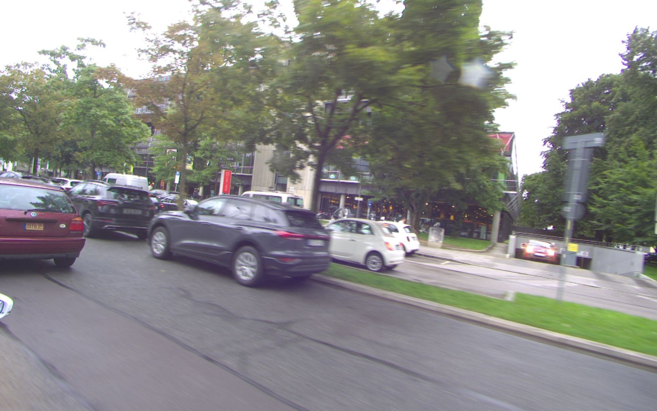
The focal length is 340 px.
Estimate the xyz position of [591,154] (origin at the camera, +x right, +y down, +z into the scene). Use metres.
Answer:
(5.97, -1.31, 7.71)

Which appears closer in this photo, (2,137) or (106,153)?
(106,153)

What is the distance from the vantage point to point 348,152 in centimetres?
1109

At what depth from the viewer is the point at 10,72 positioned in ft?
57.9

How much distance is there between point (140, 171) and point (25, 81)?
142ft

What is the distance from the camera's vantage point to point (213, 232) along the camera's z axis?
6.98 m

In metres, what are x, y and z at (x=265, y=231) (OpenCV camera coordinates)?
(-1.21, 0.30, 6.32)

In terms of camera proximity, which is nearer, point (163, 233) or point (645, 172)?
point (163, 233)

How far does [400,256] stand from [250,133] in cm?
628

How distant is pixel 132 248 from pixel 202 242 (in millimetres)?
3231

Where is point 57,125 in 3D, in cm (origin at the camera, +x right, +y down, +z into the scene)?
(-1478, -463, 1832)

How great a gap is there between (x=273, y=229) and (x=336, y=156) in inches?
167

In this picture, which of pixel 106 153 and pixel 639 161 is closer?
pixel 106 153

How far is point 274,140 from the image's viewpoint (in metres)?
11.2

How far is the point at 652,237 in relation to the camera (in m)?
18.9

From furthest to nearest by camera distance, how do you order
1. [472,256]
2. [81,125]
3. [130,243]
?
1. [472,256]
2. [81,125]
3. [130,243]

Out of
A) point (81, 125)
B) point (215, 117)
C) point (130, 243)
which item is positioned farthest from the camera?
point (81, 125)

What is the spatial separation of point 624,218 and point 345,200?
937 inches

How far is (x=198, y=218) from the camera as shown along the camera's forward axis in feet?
24.2

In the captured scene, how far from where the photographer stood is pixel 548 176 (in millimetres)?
41604

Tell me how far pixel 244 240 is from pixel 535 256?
19.6 m

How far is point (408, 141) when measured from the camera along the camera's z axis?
7020 millimetres

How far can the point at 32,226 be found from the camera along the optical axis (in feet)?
15.1
